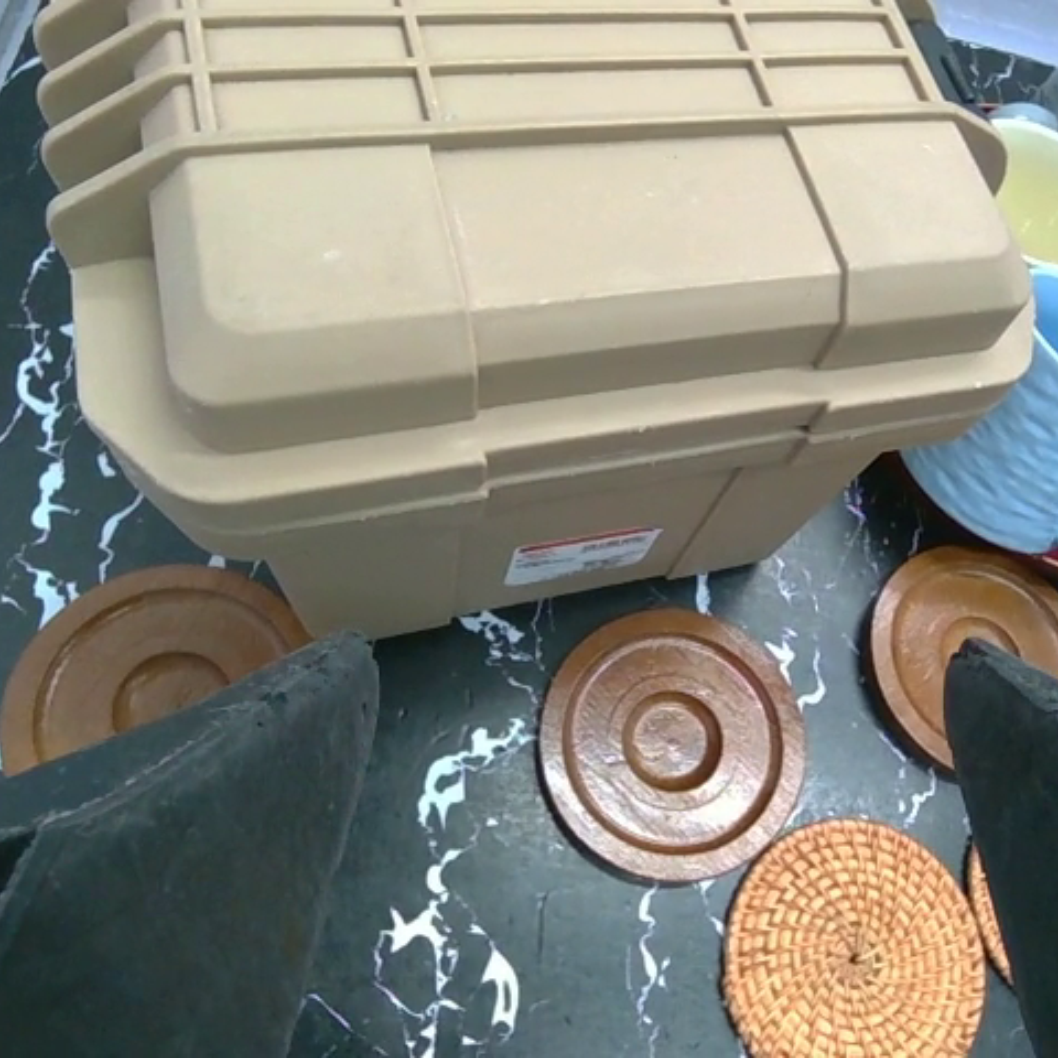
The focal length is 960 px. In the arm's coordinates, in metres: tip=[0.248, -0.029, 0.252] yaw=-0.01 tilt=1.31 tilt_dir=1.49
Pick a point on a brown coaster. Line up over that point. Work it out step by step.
Brown coaster: pixel (671, 743)
Going straight down, the gripper lands at: (518, 837)
Gap right in the image ≈ 0.059 m
Gap up in the image ≈ 0.038 m
Image right, in the arm's axes = (cos(yaw), sin(yaw)) = (cos(-0.01), sin(-0.01)) = (1.000, -0.010)
Image up, in the arm's axes = (-sin(yaw), cos(yaw)) = (0.010, 1.000)
Move = gap right × image right + gap up × image up = 0.059 × (1.000, -0.010) + 0.038 × (0.010, 1.000) = (0.059, 0.037) m
Goal = tip + move = (0.248, -0.029) + (0.059, 0.037) = (0.307, 0.008) m
Length of the move = √(0.059² + 0.037²) = 0.070 m
Already lined up (within 0.02 m)? 0.070 ≥ 0.02, so no
